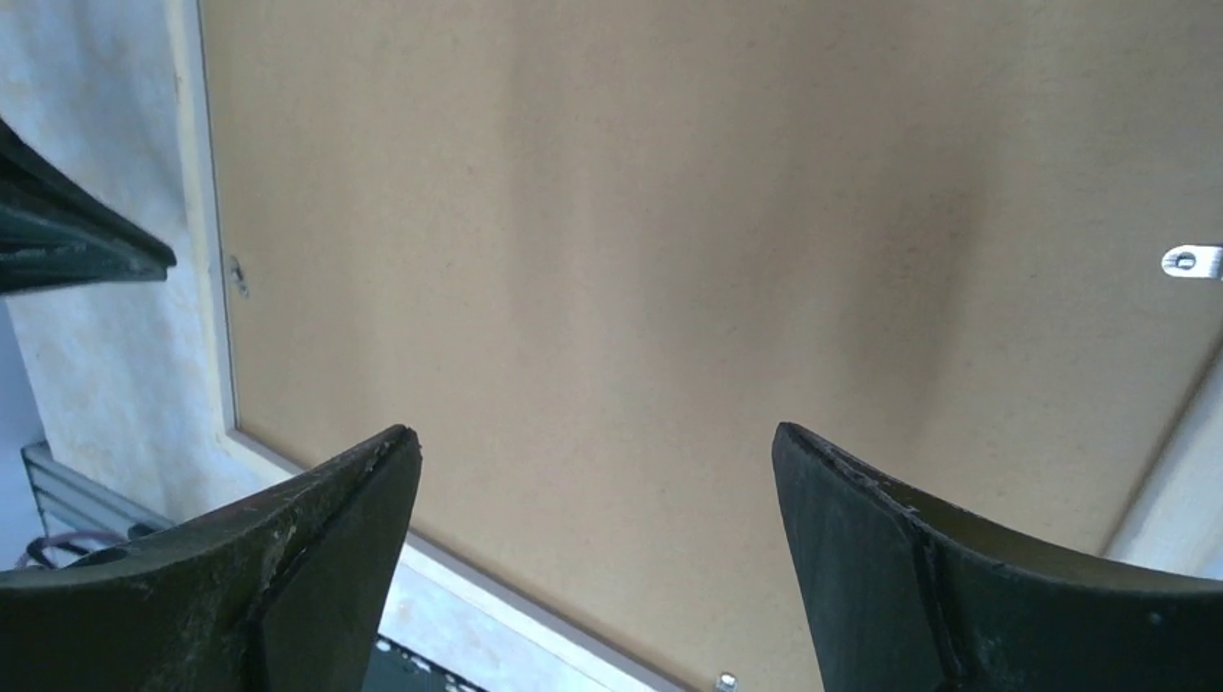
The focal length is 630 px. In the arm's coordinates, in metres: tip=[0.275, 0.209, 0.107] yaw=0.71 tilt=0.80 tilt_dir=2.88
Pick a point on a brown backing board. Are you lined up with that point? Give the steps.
Brown backing board: pixel (630, 229)
Going straight down, the gripper lands at: (724, 356)
Gap right in the image ≈ -0.037 m
Gap up in the image ≈ 0.044 m
Image right, in the arm's axes = (cos(yaw), sin(yaw)) = (cos(0.71), sin(0.71)) = (0.758, 0.652)
Image up, in the arm's axes = (-sin(yaw), cos(yaw)) = (-0.652, 0.758)
Move = gap right × image right + gap up × image up = -0.037 × (0.758, 0.652) + 0.044 × (-0.652, 0.758) = (-0.057, 0.009) m
Target = tip + move = (0.275, 0.209) + (-0.057, 0.009) = (0.218, 0.218) m
Distance to move = √((-0.057)² + 0.009²) = 0.058 m
Lined up (within 0.02 m)? 0.058 ≥ 0.02, so no
